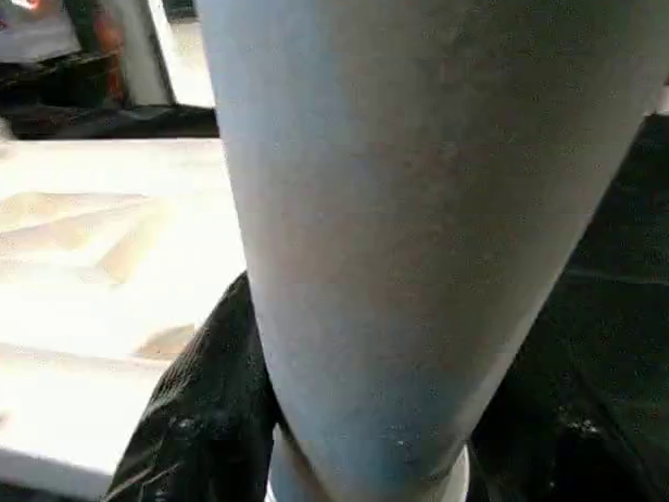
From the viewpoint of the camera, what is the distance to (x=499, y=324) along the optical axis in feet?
0.190

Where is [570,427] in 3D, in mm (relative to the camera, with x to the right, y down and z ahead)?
(36, 27, 65)

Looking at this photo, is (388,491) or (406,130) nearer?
(406,130)

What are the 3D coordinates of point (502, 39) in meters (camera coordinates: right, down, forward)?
(0.014, -0.017, 0.035)

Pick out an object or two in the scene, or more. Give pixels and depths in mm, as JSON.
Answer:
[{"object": "tube leg", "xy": [421, 227], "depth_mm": 46}]

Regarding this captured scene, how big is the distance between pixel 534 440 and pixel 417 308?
38mm

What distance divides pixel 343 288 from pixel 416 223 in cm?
1.3

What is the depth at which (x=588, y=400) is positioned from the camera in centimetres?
6.8

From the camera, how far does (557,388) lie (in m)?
0.071

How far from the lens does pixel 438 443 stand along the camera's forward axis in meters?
0.075

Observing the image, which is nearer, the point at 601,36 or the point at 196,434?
the point at 601,36

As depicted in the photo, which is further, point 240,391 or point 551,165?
point 240,391

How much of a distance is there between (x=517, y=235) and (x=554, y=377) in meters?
0.038

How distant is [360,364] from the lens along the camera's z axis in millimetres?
61

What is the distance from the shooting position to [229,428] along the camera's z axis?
65mm

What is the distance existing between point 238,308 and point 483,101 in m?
0.061

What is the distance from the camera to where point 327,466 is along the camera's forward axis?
0.081m

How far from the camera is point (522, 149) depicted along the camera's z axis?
4.1 cm
